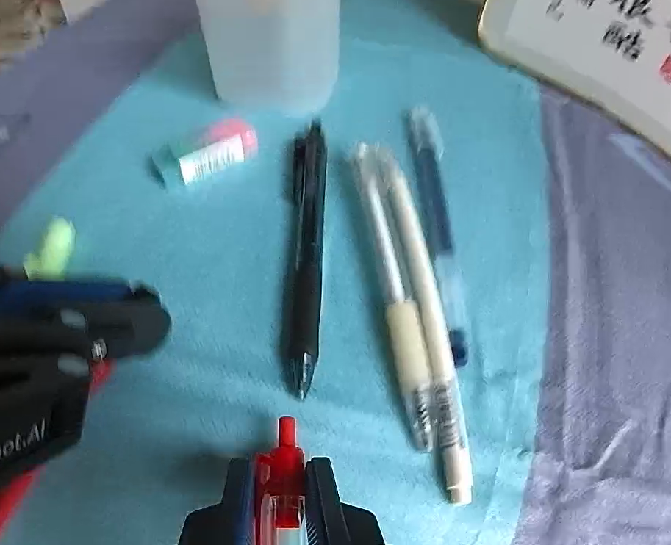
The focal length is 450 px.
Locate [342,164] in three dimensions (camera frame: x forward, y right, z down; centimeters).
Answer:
(20.7, 0.4, -5.1)

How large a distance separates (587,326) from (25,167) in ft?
0.957

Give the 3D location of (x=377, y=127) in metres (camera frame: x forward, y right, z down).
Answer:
(0.226, 0.023, -0.075)

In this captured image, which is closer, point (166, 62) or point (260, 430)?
point (260, 430)

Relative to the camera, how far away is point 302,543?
0.356 feet

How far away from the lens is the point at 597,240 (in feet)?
0.619

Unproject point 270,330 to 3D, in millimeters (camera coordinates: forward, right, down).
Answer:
(154, -22, 20)

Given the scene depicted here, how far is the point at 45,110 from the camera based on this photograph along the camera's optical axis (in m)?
0.248

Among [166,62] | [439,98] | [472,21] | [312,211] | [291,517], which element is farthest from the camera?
[472,21]

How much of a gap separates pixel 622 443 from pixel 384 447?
91mm

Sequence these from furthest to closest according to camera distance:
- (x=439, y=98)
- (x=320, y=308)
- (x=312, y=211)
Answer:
(x=439, y=98)
(x=312, y=211)
(x=320, y=308)

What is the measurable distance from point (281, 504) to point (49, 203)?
184 mm

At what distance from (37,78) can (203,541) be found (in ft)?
1.185

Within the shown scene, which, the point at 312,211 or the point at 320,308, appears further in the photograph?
the point at 312,211

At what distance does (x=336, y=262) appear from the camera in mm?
173

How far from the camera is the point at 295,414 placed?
0.136 metres

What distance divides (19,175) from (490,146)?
0.255 m

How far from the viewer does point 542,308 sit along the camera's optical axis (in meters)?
0.164

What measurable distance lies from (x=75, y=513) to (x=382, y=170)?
18.2 centimetres

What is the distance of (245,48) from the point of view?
20.2 cm

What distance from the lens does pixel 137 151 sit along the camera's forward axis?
21.4 cm

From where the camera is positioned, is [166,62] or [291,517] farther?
[166,62]

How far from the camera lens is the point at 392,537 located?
114 mm
